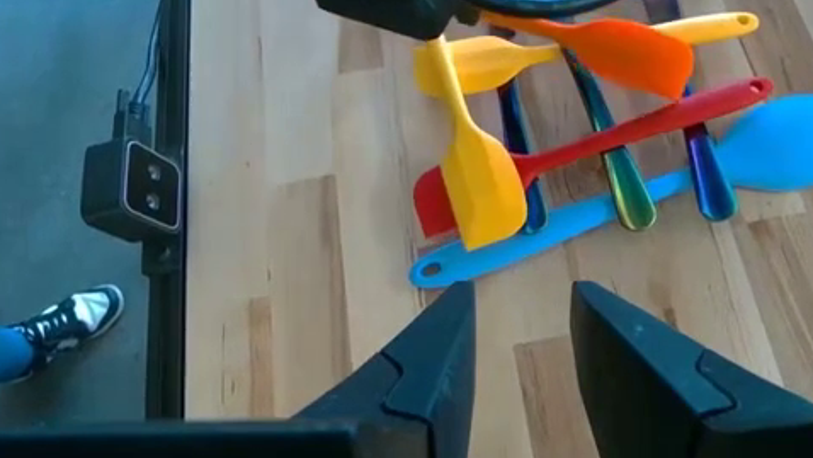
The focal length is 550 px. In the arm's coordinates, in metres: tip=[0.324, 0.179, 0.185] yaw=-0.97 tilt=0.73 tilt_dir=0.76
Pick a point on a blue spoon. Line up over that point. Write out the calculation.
Blue spoon: at (791, 138)
Spot straight below the gripper: (549, 371)
Offset right in the picture ≈ 0.144 m
Offset up in the picture ≈ 0.127 m
Picture right, in the arm's axes = (cos(yaw), sin(yaw)) = (cos(-0.97), sin(-0.97)) = (0.565, -0.825)
Picture up, in the arm's axes = (-sin(yaw), cos(yaw)) = (0.825, 0.565)
Move = offset right × picture right + offset up × picture up = 0.144 × (0.565, -0.825) + 0.127 × (0.825, 0.565) = (0.186, -0.047) m
Target = tip + move = (0.324, 0.179) + (0.186, -0.047) = (0.510, 0.132) m
Length of the move = √(0.186² + (-0.047)²) = 0.192 m
Already lined up (within 0.02 m)? 0.192 ≥ 0.02, so no
